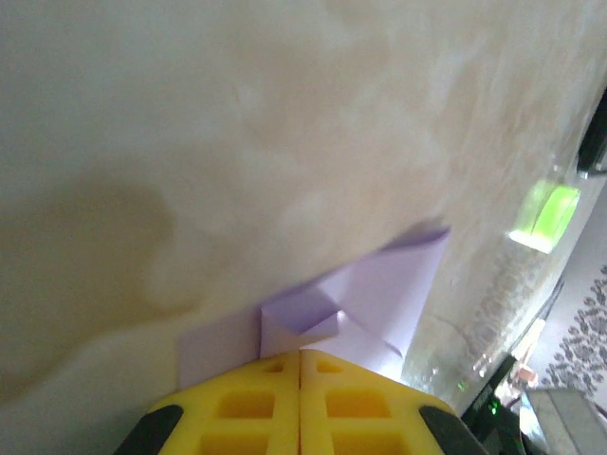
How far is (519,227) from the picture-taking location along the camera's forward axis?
219 mm

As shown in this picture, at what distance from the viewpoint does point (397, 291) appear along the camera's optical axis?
0.400 feet

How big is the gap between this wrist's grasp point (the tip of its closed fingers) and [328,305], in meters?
0.017

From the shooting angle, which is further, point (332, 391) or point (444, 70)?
point (444, 70)

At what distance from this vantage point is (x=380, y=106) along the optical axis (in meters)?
0.078

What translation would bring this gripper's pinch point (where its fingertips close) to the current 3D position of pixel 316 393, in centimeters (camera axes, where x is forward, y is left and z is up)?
(-2.6, -0.3, 0.4)

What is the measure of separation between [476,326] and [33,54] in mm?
265

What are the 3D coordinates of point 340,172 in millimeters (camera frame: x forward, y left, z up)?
(78, -9, 12)

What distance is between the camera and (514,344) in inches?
17.84

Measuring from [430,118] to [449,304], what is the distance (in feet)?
0.361

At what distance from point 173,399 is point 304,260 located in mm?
37

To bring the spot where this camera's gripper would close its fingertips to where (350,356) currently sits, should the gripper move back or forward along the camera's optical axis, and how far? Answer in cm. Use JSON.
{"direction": "forward", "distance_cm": 2.2}

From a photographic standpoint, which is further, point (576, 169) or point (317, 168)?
point (576, 169)

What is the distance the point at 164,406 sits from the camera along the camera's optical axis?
64 millimetres

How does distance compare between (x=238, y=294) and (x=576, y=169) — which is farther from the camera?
(x=576, y=169)

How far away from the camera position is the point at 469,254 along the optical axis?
167 millimetres

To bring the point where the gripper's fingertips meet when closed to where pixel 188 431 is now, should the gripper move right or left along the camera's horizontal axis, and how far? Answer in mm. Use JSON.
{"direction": "left", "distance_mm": 18}

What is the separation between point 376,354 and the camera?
5.10 inches

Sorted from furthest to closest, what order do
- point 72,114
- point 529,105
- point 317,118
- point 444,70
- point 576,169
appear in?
point 576,169, point 529,105, point 444,70, point 317,118, point 72,114

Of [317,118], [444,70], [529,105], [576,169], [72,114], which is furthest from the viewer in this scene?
[576,169]

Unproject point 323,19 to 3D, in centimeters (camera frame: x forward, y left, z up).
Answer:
(5.9, -0.4, 3.4)

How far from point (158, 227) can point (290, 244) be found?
2.9 centimetres

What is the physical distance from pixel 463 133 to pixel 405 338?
79 millimetres

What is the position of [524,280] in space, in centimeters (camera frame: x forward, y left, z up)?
(30.6, -18.8, -4.1)

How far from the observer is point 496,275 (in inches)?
8.87

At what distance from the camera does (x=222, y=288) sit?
0.219 ft

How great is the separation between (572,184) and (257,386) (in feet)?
1.061
